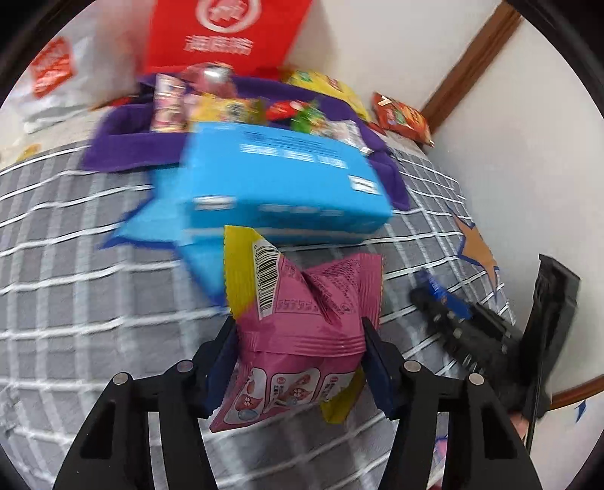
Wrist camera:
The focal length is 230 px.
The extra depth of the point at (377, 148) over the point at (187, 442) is 22.9 cm.
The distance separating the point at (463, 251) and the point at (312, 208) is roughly 28.2 cm.
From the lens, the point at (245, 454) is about 10.1 cm away.
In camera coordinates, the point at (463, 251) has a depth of 28.9 cm.
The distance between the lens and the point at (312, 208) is 14.7 cm.
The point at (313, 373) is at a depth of 8.5 cm.
